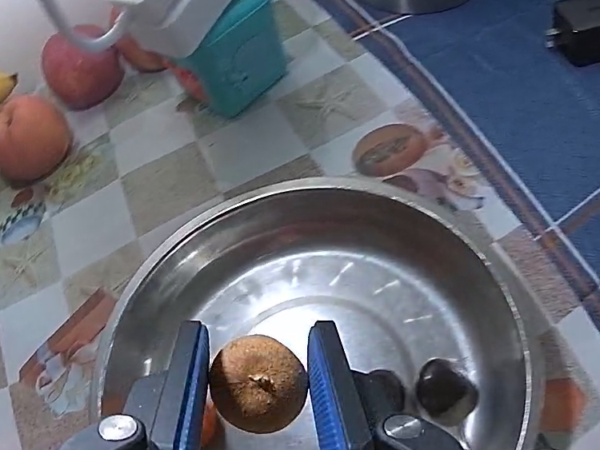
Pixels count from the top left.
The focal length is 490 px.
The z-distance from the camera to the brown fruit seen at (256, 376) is 11 cm.
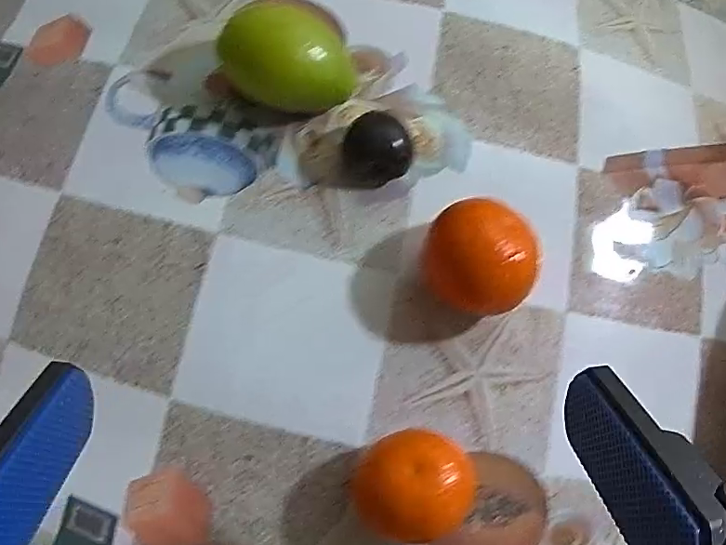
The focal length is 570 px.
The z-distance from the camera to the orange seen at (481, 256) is 17 cm.
